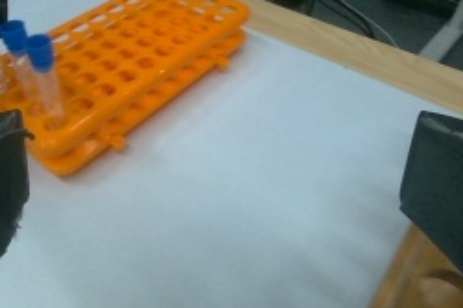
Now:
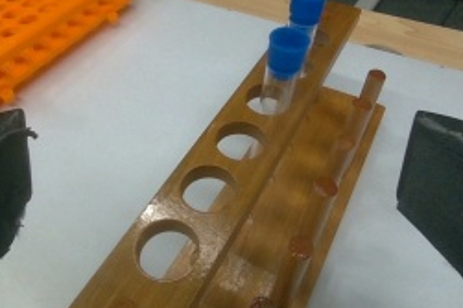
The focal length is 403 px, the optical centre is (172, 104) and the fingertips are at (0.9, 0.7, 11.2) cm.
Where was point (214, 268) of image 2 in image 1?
out of view
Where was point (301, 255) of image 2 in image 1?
out of view
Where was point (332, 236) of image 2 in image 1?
out of view
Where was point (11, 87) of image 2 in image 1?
[122, 133]
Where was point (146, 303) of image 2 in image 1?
out of view
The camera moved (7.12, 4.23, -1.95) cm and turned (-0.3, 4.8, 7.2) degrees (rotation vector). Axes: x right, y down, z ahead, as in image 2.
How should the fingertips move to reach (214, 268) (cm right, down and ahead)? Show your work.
Match in image 1: out of view, so can't triangulate
Estimated depth ≈ 14.3 cm
Right of the camera = (x - centre x) × depth / focal length = (214 - 172) × 14.3 / 403 = 1.5 cm
Down from the camera = (y - centre y) × depth / focal length = (268 - 104) × 14.3 / 403 = 5.8 cm
From the fingertips = (right, down, depth) - fingertips = (1.5, 5.8, 14.3) - (0.9, 0.7, 11.2) = (0.6, 5.1, 3.1) cm
Between the fingers? no
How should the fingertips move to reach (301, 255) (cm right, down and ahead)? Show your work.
Match in image 1: out of view, so can't triangulate
Estimated depth ≈ 15.1 cm
Right of the camera = (x - centre x) × depth / focal length = (301 - 172) × 15.1 / 403 = 4.8 cm
Down from the camera = (y - centre y) × depth / focal length = (255 - 104) × 15.1 / 403 = 5.7 cm
From the fingertips = (right, down, depth) - fingertips = (4.8, 5.7, 15.1) - (0.9, 0.7, 11.2) = (3.9, 5.0, 3.9) cm
Between the fingers? no
